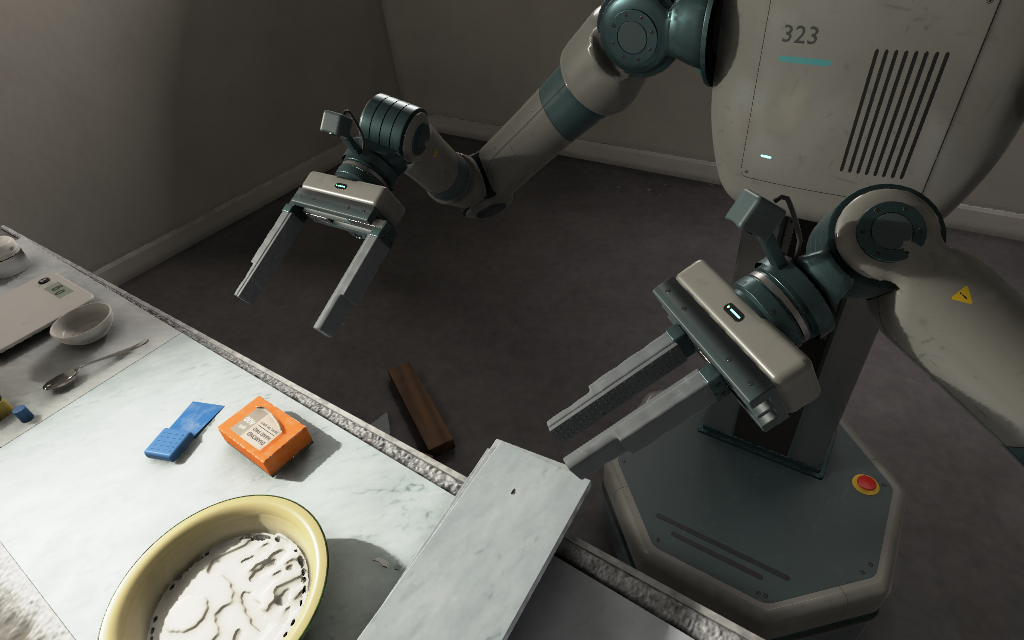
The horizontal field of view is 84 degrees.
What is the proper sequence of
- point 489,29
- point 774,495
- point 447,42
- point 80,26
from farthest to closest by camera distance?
1. point 447,42
2. point 489,29
3. point 80,26
4. point 774,495

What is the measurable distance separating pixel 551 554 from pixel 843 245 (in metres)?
0.332

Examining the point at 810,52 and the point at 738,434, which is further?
the point at 738,434

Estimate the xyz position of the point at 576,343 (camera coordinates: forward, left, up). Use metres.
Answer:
(1.904, -0.216, -0.079)

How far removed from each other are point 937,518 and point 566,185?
1.963 m

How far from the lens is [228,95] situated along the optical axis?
2598 mm

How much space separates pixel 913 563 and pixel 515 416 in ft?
3.306

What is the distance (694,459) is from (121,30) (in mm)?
2546

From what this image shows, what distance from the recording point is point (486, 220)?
258.3cm

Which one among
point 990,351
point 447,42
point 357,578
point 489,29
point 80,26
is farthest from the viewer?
point 447,42

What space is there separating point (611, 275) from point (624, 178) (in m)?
0.807

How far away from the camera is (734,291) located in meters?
0.416

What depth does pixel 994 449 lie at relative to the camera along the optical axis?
145.8cm

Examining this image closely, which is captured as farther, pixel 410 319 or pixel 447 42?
pixel 447 42

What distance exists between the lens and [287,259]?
248.1 cm

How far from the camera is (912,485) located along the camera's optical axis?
4.603ft

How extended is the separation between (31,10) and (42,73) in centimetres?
20.0

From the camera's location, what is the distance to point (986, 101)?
1.738 ft

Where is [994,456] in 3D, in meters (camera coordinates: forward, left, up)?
(1.443, -1.222, -0.346)

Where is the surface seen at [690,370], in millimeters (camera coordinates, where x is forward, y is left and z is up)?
(1764, -552, -156)

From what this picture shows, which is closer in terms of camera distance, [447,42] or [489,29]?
[489,29]

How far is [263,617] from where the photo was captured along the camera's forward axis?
0.505 meters

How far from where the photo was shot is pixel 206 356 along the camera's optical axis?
824mm
